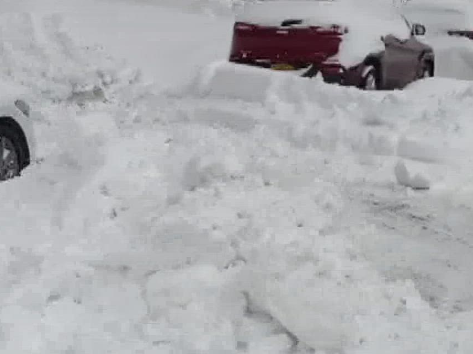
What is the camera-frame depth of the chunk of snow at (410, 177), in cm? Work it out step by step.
Opposite edges: (395, 165), (430, 188)
Physical size parallel to the image plane ≈ 33.0 cm
Size in the image = √((430 − 395)² + (188 − 165)²) = 42 px
Focal length ≈ 1050 px
Distance = focal length × physical size / size in the image = 1050 × 33.0 / 42 = 825.0 cm
